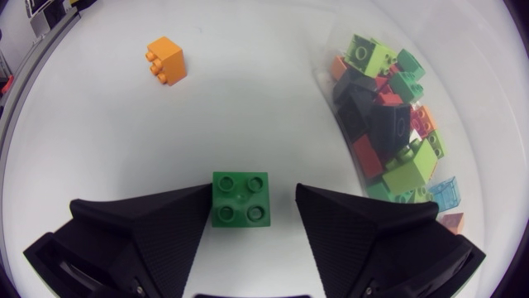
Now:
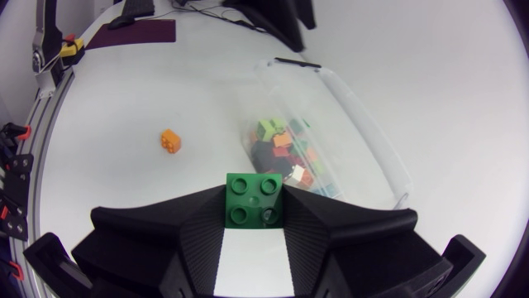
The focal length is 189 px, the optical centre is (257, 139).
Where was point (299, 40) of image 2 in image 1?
out of view
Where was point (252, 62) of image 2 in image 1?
out of view
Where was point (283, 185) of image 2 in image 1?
on the gripper
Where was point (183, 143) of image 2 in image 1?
[191, 67]
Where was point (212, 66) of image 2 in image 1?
out of view
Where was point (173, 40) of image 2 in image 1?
out of view
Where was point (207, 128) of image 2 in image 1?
[247, 47]
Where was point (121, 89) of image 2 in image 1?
[126, 13]
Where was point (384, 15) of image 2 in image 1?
out of view
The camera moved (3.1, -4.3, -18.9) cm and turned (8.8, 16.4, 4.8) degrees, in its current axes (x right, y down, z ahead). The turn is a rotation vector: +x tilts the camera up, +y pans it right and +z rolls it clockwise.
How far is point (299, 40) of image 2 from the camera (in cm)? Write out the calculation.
In image 1: out of view, so can't triangulate
Depth ≈ 14.4 cm
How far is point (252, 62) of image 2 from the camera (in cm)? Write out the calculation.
In image 1: out of view, so can't triangulate
Depth ≈ 60.6 cm
